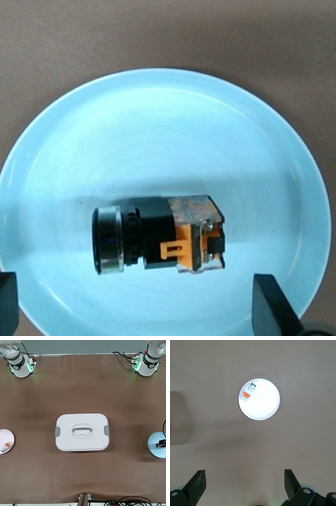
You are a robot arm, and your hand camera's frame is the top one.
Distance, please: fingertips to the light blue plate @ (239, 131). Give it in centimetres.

9.8 cm

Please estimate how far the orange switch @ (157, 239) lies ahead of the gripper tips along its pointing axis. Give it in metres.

0.034 m

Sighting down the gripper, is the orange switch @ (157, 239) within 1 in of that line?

Yes

